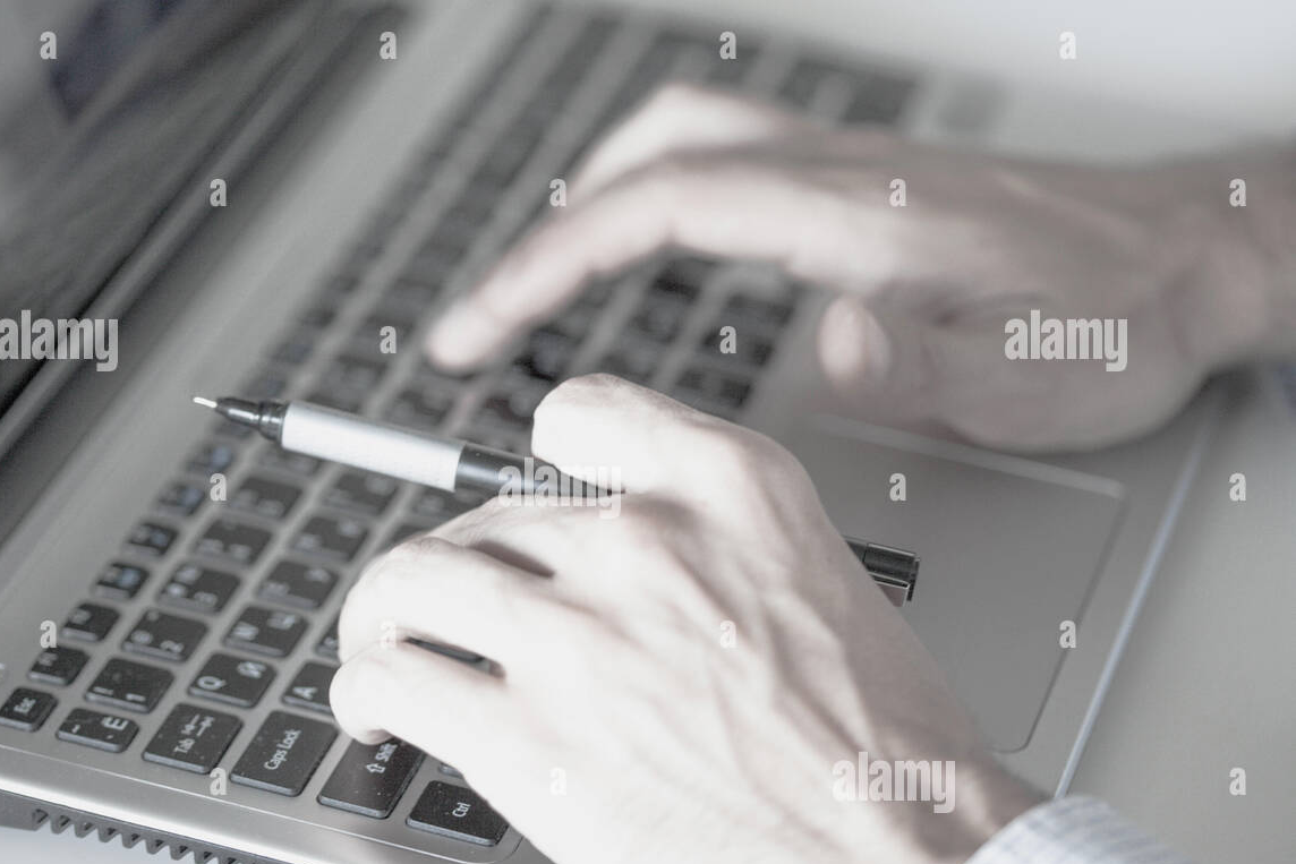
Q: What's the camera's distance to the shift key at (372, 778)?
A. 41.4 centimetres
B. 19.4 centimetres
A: A
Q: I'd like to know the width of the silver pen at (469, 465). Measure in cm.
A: 0.8 centimetres.
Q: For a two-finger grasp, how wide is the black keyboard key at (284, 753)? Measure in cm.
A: 1.3 centimetres.
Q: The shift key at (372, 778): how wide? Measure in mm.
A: 14 millimetres.
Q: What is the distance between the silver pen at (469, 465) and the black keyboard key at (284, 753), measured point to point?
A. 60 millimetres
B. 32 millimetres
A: A
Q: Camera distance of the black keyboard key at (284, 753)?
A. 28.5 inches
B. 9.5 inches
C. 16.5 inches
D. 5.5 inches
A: C
